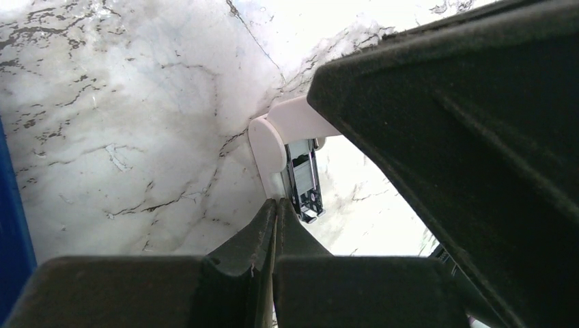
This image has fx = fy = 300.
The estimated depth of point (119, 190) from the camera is 4.5 inches.
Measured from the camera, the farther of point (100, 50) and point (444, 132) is point (100, 50).
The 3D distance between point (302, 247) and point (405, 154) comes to 1.5 inches.
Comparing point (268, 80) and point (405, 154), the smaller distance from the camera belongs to point (405, 154).
